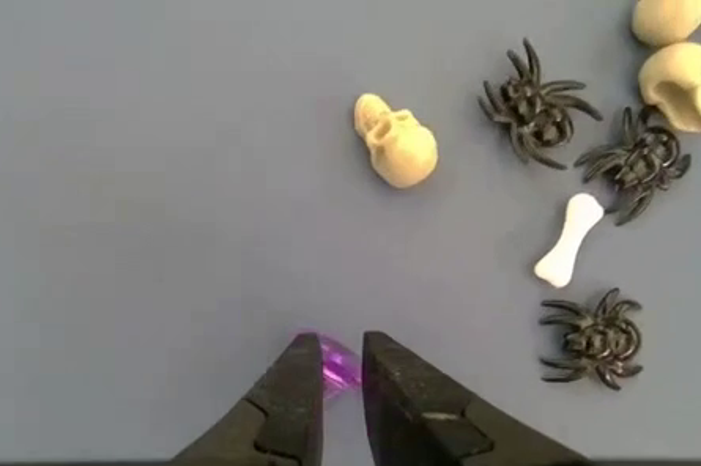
<question>Suppose a coordinate system puts the cream skull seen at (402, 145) at a lower x than the white bone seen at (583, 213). Toward which image side, left or right, does x increase?
a: left b: right</question>
<answer>b</answer>
<question>If the white bone should be pushed away from the cream skull, do the fingers go on its right or left side in the camera image?
a: left b: right</question>
<answer>a</answer>
